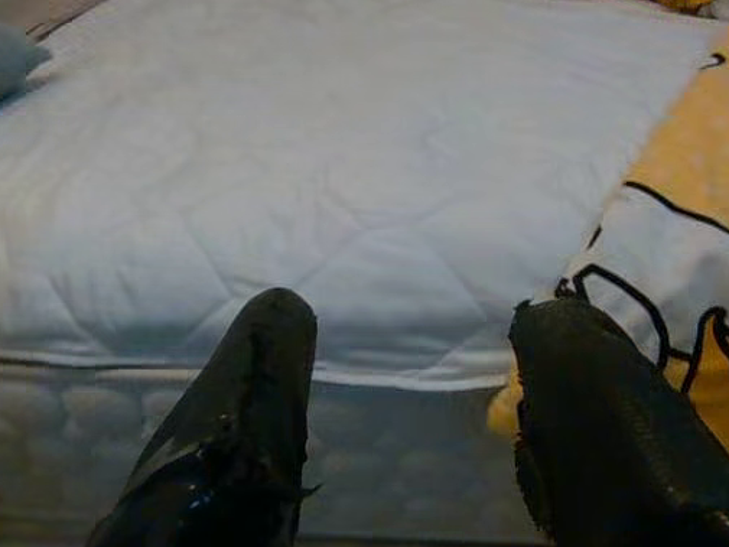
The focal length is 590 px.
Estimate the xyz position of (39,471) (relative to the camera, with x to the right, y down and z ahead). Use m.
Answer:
(-0.298, 0.181, 0.534)

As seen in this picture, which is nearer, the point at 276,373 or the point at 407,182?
the point at 276,373

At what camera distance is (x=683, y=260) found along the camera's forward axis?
0.362 metres

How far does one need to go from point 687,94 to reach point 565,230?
17.3 centimetres

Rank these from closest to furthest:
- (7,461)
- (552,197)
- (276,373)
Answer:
(276,373) < (552,197) < (7,461)

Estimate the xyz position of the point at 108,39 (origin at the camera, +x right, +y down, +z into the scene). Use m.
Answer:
(-0.375, -0.344, 0.853)

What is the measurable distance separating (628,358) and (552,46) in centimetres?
64.4

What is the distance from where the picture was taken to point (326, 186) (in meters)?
0.477

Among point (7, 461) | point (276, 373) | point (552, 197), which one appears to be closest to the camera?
point (276, 373)

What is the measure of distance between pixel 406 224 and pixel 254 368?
1.197ft

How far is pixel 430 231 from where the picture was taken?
425 mm

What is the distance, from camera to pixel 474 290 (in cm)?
39.9

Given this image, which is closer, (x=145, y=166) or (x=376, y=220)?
(x=376, y=220)

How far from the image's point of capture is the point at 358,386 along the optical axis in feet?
1.395

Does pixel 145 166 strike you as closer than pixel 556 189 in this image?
No

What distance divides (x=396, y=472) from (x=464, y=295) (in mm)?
175

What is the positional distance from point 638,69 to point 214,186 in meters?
0.421

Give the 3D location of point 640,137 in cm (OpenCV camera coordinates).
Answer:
(22.0, -10.8, 45.6)

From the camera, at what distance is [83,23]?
3.084 feet

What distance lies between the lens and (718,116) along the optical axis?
423 millimetres

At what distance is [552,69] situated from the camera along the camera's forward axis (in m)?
0.590

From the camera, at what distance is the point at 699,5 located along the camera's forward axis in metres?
0.645

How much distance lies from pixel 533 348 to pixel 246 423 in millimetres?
49
